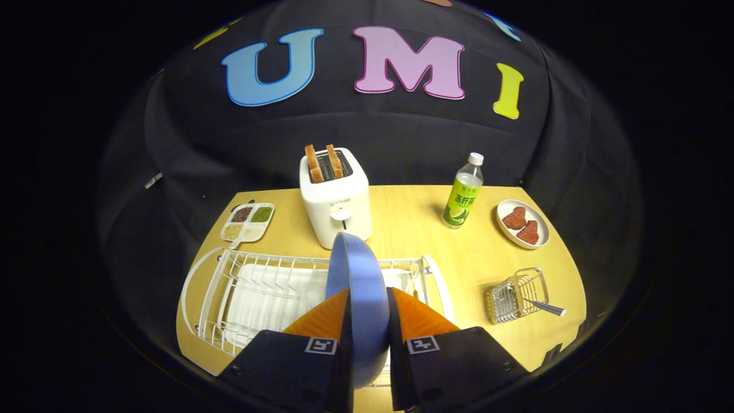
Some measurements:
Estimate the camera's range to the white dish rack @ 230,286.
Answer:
29.6 cm
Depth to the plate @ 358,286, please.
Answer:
11.5 cm
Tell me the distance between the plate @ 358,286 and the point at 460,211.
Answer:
36.3 cm
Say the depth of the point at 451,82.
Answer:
39.2 cm
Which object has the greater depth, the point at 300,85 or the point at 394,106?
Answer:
the point at 394,106
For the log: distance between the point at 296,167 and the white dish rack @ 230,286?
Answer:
44.9 cm
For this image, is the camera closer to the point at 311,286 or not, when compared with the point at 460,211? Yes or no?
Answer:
yes
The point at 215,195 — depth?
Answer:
57.0 cm
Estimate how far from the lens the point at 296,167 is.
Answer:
55.8 cm
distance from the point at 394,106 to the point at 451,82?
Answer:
21.5 cm
